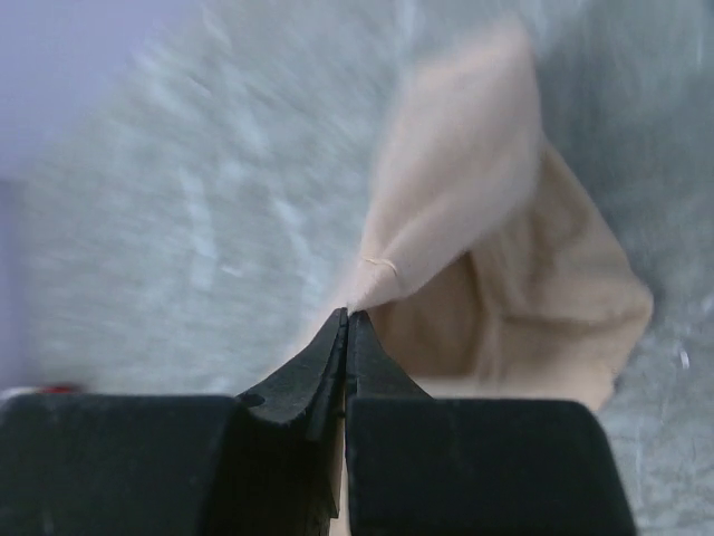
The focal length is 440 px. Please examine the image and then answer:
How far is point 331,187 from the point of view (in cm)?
35.9

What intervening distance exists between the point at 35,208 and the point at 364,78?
0.613 metres

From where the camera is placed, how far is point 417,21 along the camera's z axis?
316mm

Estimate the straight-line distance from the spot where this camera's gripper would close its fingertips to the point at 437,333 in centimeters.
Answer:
12.4

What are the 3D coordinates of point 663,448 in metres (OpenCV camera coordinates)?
(0.163, 0.100, 0.237)

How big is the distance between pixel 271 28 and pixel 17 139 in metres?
0.502

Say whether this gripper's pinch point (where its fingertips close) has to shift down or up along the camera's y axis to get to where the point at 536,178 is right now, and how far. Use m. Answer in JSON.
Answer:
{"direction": "up", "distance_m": 0.070}

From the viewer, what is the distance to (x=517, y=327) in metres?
0.268

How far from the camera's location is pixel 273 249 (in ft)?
1.296

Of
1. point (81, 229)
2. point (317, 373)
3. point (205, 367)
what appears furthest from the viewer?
point (81, 229)

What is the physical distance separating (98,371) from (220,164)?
0.342 meters

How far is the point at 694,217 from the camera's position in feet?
0.753

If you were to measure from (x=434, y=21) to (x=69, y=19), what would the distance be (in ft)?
1.295

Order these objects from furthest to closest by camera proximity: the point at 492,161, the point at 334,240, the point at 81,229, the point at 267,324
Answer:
the point at 81,229
the point at 267,324
the point at 334,240
the point at 492,161

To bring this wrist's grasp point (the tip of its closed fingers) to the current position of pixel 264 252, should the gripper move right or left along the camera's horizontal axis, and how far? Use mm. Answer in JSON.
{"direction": "left", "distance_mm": 87}

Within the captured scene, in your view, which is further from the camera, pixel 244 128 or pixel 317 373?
pixel 244 128

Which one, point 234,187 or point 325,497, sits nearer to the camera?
point 325,497

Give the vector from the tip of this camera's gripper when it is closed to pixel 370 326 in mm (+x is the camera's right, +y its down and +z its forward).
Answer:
(7, -1, -22)

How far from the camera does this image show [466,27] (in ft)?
0.973

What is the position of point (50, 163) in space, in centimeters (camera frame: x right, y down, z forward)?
(-46.7, -15.1, 64.3)

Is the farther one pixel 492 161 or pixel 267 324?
pixel 267 324

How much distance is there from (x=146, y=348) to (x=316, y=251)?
277 millimetres

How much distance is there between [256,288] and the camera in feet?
1.339

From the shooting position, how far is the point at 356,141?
1.136ft

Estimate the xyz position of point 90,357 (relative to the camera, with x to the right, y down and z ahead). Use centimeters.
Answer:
(-36.7, 12.3, 58.0)

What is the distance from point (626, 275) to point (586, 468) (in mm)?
247

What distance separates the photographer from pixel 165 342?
1.596 ft
